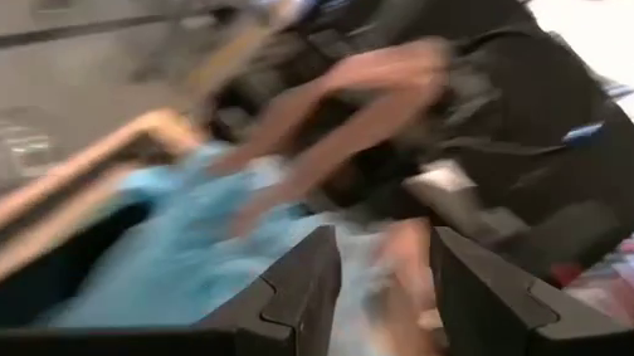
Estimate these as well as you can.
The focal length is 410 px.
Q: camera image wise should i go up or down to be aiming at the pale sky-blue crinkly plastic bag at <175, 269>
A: down
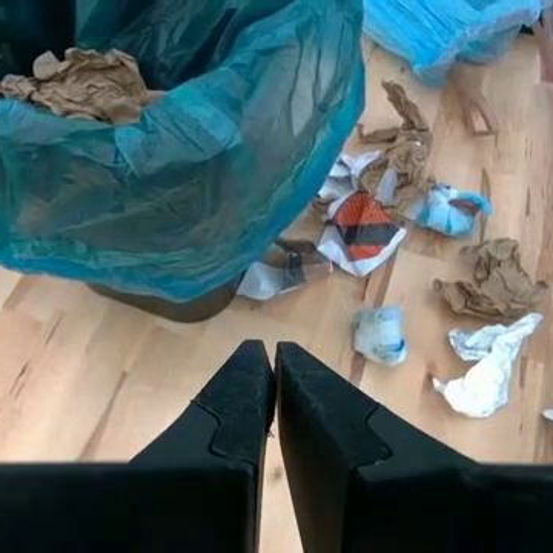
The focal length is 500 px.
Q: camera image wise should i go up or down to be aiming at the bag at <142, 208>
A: up
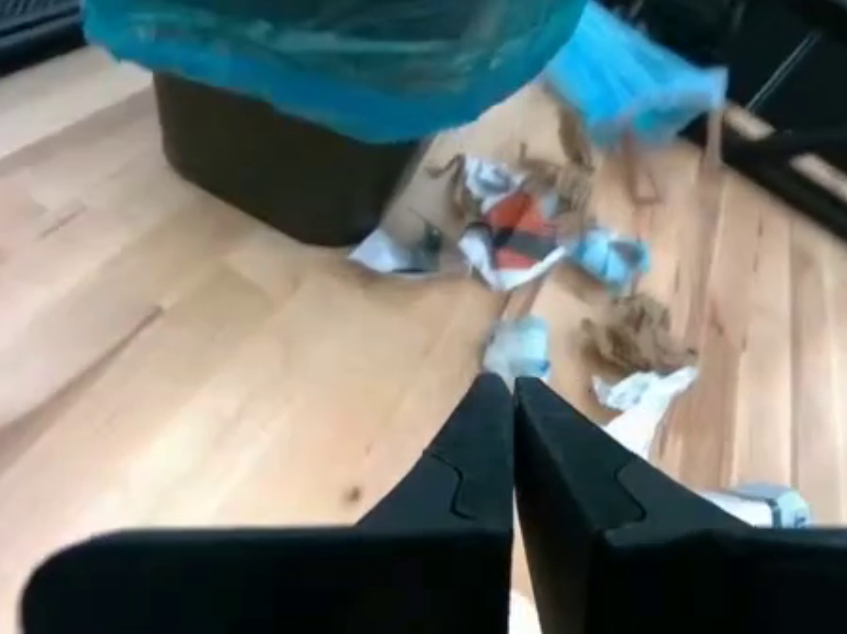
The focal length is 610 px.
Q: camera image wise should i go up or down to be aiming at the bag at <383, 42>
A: up
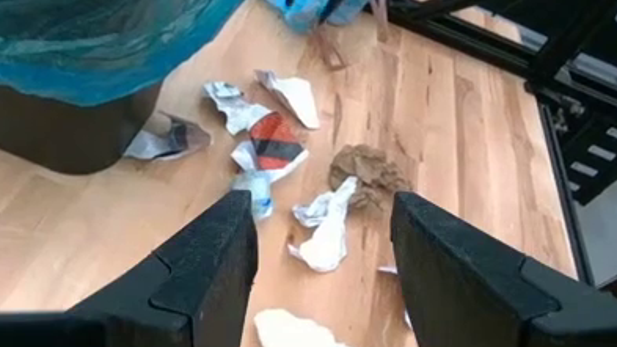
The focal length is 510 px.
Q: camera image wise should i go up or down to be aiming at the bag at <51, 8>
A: up
